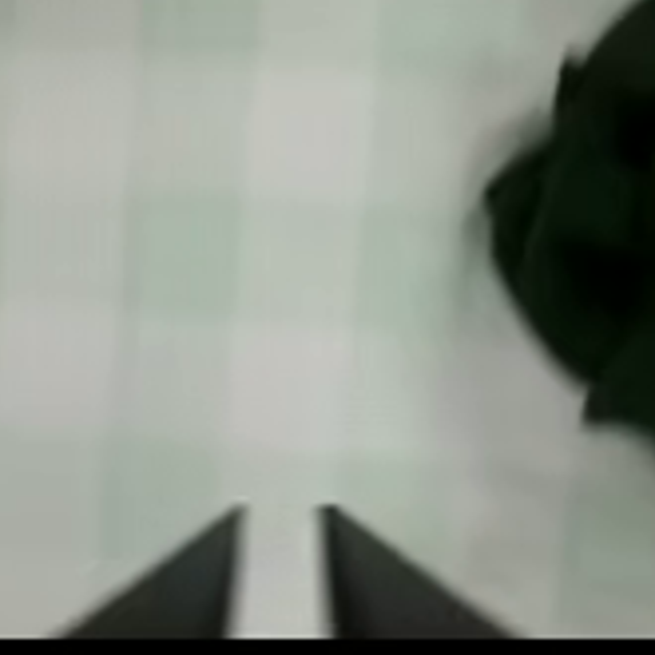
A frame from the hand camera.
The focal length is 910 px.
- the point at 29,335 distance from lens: 31.8 centimeters
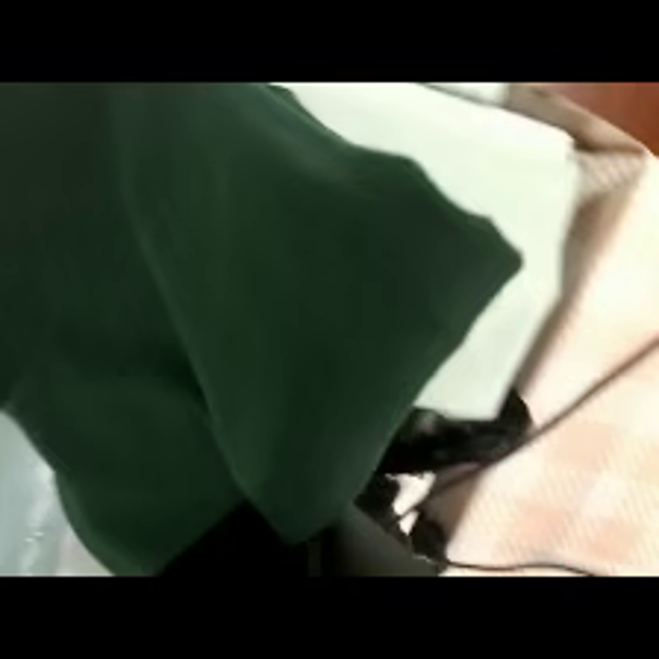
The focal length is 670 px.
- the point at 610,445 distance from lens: 47.4 centimeters
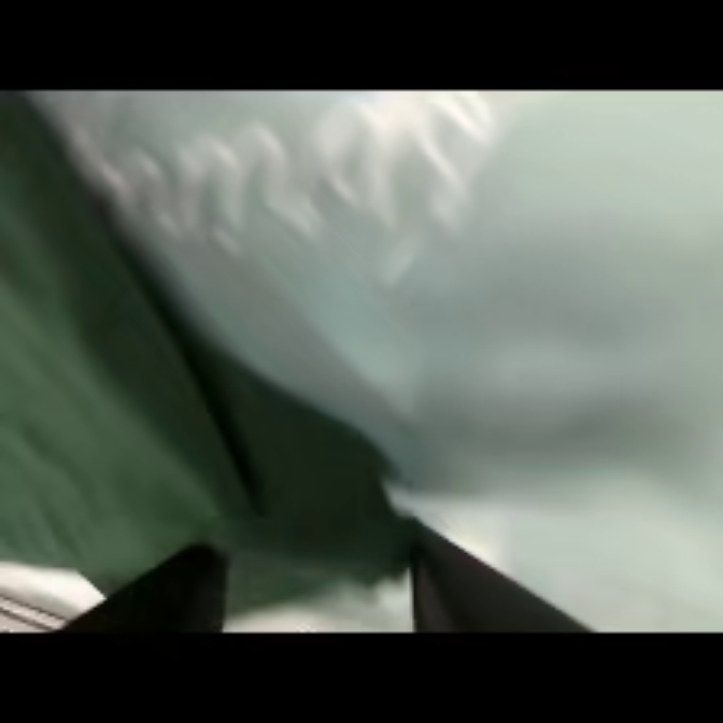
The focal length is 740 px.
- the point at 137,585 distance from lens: 14.9 centimeters
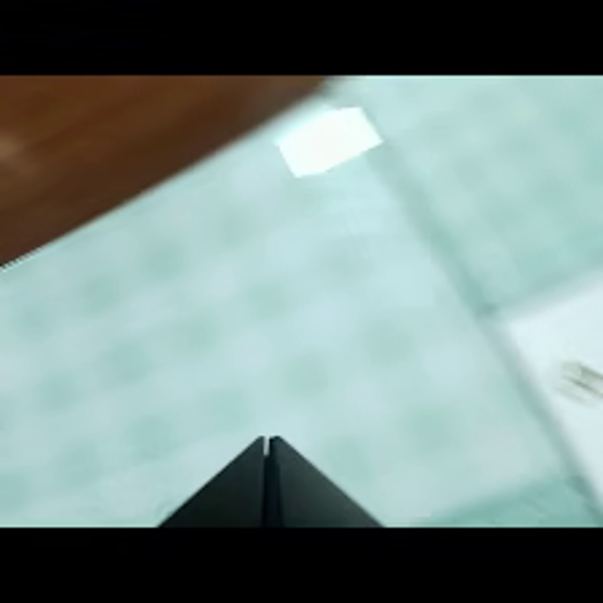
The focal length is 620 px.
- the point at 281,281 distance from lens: 60.0 centimeters
